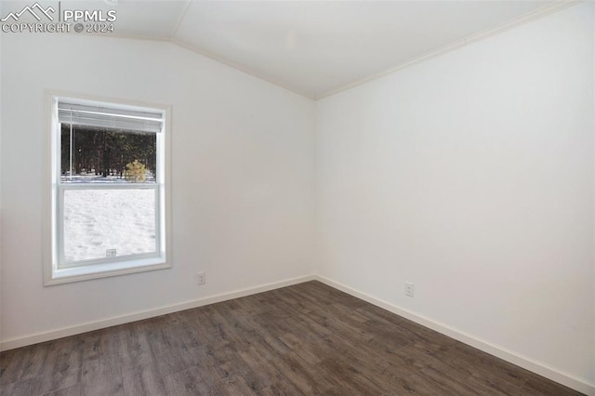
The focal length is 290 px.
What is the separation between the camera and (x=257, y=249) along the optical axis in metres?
3.60

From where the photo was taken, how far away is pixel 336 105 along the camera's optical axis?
3.72 meters

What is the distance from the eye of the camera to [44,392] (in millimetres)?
1874

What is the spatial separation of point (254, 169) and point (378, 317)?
2.13m

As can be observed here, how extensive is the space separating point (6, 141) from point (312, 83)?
9.73 feet

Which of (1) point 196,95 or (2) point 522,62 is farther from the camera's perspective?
(1) point 196,95

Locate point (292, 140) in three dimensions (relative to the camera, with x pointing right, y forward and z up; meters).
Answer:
(-0.07, 3.86, 0.76)

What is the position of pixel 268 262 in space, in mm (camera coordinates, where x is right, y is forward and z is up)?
(-370, 3689, -817)

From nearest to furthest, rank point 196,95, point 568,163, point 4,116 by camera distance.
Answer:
1. point 568,163
2. point 4,116
3. point 196,95

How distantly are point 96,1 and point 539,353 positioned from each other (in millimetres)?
4126

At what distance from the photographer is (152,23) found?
2.60 metres

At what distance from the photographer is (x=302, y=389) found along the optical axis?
1.92 metres

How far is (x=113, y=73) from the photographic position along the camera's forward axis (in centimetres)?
268

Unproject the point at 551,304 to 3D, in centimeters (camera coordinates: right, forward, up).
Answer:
(175, 200, -73)

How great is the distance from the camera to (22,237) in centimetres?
236

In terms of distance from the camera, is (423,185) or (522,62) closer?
(522,62)

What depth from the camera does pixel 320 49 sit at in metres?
2.84

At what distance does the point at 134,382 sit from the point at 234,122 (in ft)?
8.45

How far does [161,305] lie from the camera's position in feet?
9.80

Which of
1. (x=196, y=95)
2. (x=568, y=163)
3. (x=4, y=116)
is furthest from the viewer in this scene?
(x=196, y=95)

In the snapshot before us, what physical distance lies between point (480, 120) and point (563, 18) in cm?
76

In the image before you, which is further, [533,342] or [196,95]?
[196,95]

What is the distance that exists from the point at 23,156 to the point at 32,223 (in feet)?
1.79
